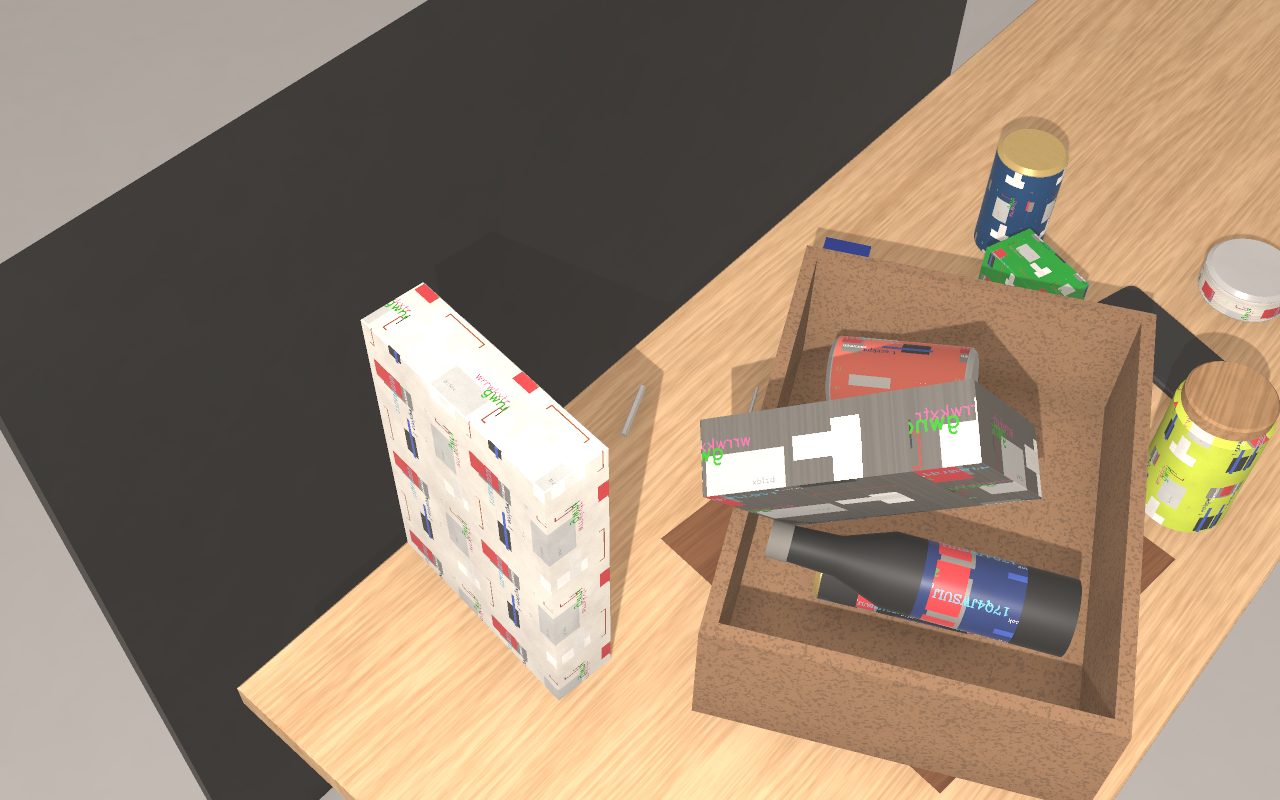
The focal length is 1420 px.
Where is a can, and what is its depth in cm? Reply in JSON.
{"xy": [1021, 186], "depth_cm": 131.7}
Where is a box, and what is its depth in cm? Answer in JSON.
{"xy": [496, 486], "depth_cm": 94.0}
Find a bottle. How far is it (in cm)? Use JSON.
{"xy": [941, 584], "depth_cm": 104.2}
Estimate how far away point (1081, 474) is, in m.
1.24
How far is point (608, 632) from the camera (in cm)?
108.3
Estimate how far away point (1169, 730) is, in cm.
184.7
